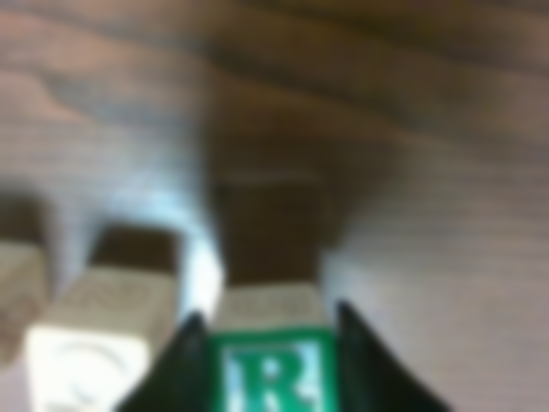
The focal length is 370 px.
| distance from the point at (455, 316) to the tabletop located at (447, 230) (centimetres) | 3.1 |
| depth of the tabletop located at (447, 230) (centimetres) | 11.2 |
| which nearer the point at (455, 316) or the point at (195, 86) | point at (195, 86) |
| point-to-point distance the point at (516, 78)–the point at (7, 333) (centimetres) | 15.1 |
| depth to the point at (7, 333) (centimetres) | 9.6 |
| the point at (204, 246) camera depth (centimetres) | 11.2 |
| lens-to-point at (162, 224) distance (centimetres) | 10.9 |
